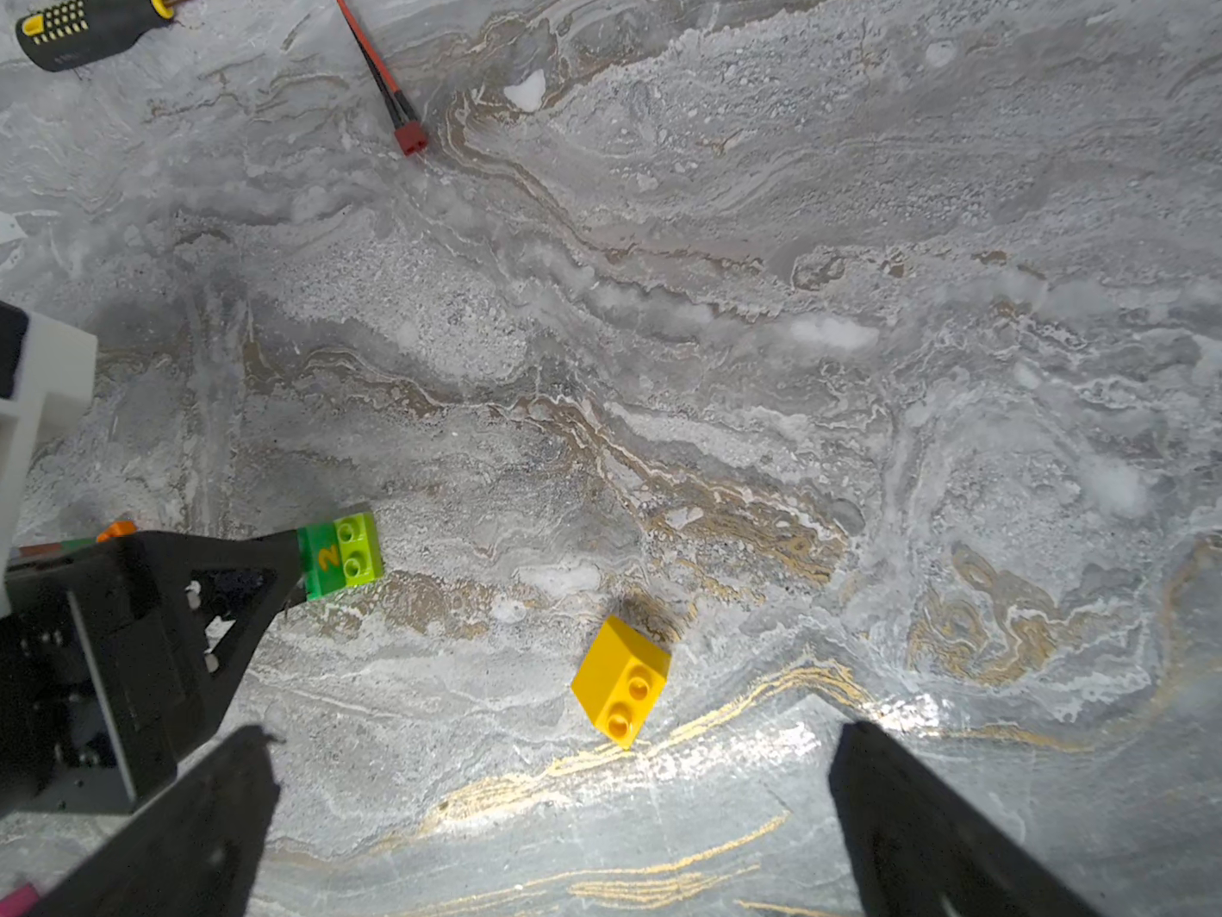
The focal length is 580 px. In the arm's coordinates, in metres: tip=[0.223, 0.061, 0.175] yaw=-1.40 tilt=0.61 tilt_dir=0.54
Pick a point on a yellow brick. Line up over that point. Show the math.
Yellow brick: at (619, 683)
Spot straight below the gripper: (658, 593)
Gap right in the picture ≈ -0.013 m
Gap up in the picture ≈ -0.029 m
Picture right, in the arm's axes = (cos(yaw), sin(yaw)) = (cos(-1.40), sin(-1.40)) = (0.170, -0.985)
Picture up, in the arm's axes = (-sin(yaw), cos(yaw)) = (0.985, 0.170)
Move = gap right × picture right + gap up × picture up = -0.013 × (0.170, -0.985) + (-0.029) × (0.985, 0.170) = (-0.031, 0.008) m
Target = tip + move = (0.223, 0.061) + (-0.031, 0.008) = (0.192, 0.069) m
Distance to move = √((-0.031)² + 0.008²) = 0.032 m
Already lined up (within 0.02 m)? 0.032 ≥ 0.02, so no
